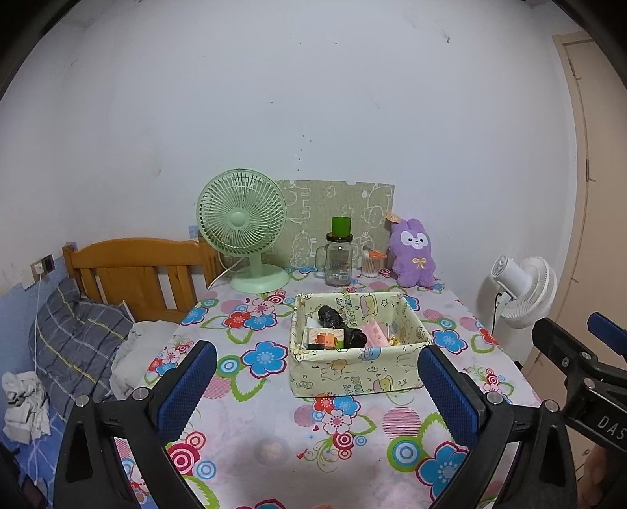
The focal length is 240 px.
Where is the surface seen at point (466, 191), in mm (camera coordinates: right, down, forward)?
(544, -235, 725)

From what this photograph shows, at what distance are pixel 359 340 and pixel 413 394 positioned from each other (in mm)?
127

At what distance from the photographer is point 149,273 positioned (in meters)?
0.790

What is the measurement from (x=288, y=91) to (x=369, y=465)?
0.889 m

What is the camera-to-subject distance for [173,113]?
633 mm

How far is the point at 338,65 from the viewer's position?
0.600 meters

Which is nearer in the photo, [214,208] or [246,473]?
[246,473]

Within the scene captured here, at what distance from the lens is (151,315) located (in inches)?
33.47

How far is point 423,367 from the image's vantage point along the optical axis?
0.097 m

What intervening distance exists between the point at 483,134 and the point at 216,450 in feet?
3.662

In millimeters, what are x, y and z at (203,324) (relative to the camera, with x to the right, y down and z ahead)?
(-249, 153, 488)

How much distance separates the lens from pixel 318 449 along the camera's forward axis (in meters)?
0.232

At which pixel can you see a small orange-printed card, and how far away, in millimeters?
[327, 338], 333 millimeters

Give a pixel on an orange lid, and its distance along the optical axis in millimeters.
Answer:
[376,255], 698 millimeters

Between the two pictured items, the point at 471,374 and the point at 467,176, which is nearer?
the point at 471,374

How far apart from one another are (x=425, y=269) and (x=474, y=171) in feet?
1.436

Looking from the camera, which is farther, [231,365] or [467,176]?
[467,176]

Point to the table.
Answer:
(274, 451)

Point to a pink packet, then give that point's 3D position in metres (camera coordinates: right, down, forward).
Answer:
(375, 333), at (0.099, 0.125, 0.363)

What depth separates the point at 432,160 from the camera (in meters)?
0.698

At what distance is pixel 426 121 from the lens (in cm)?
65.5
